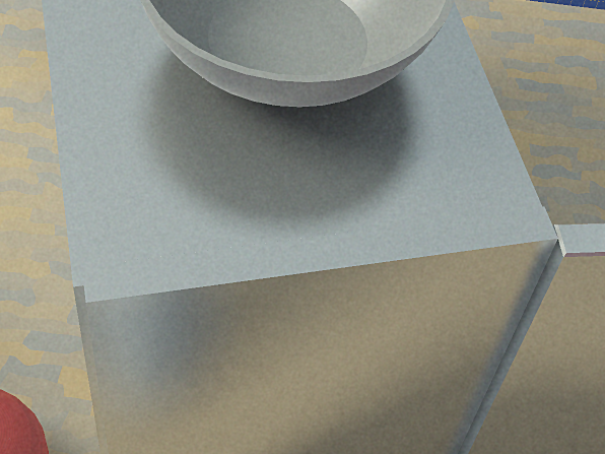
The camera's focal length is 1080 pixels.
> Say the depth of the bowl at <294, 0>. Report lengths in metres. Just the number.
0.437
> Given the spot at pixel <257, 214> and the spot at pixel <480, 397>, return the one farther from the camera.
spot at pixel <480, 397>
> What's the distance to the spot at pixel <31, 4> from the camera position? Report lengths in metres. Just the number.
0.740
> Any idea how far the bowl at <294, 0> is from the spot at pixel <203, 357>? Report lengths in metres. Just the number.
0.149
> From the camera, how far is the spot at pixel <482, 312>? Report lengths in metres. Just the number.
0.413
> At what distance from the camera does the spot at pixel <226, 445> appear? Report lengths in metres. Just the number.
0.461
